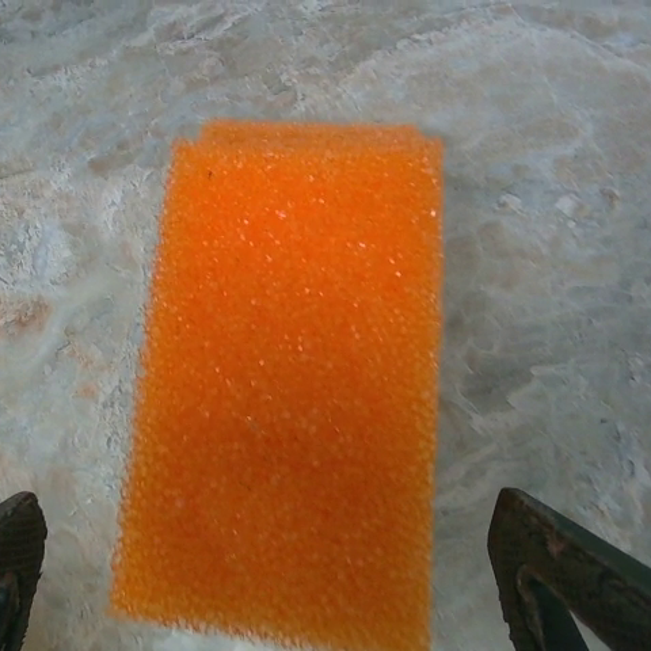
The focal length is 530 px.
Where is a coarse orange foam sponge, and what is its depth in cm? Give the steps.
Position in the image: (275, 516)
Edges: (140, 380), (435, 391)
Size in pixels = √((435 - 140)² + (391 - 380)²) = 295 px
Actual size ≈ 6.7 cm
Depth = focal length × actual size / size in pixels = 530 × 6.7 / 295 = 12.0 cm
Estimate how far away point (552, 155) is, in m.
0.163
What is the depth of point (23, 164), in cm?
19.4
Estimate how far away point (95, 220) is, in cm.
18.4
